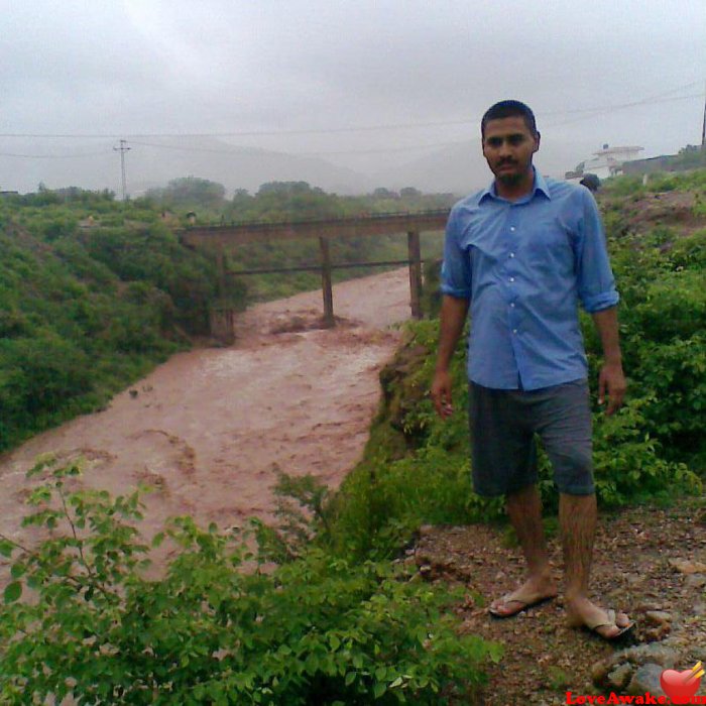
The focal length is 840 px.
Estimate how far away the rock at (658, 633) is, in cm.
277.3
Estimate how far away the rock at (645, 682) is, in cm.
237.7
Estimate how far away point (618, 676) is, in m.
2.48
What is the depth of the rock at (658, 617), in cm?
285.4
